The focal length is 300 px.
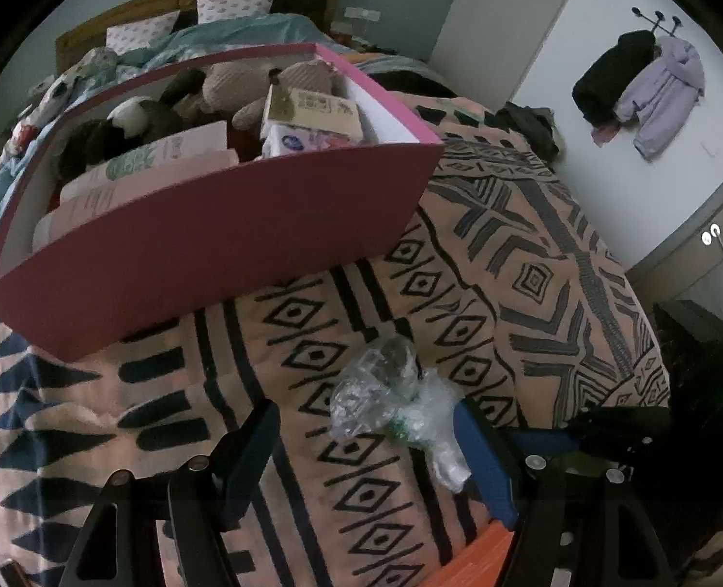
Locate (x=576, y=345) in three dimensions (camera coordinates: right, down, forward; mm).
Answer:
(217, 46, 242)

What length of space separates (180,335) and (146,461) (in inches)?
3.49

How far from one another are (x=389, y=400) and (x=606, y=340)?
0.290m

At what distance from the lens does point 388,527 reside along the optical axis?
141 millimetres

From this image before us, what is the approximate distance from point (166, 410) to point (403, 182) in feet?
0.631

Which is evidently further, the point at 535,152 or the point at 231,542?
the point at 535,152

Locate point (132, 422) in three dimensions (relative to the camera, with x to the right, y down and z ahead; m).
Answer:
(-0.135, 0.070, 0.124)

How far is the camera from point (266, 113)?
175 millimetres

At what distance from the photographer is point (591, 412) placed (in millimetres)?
145

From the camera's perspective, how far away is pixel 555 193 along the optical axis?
1.243ft

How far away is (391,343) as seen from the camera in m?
0.179

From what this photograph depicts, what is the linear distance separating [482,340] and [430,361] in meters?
0.040

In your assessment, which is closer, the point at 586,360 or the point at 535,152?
the point at 586,360

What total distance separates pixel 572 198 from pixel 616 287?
169mm

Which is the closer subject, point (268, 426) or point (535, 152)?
point (268, 426)

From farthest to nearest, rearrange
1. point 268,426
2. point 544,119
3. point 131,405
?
1. point 544,119
2. point 131,405
3. point 268,426

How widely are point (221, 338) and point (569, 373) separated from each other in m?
0.294

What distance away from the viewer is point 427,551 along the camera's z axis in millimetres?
134

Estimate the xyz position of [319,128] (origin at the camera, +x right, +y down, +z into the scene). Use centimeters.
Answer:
(-3.0, -11.8, 18.7)

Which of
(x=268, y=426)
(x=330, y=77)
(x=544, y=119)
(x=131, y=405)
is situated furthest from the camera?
(x=544, y=119)

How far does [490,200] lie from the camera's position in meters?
0.315

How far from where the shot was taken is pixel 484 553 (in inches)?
4.58

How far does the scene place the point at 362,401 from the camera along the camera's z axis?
0.158 m
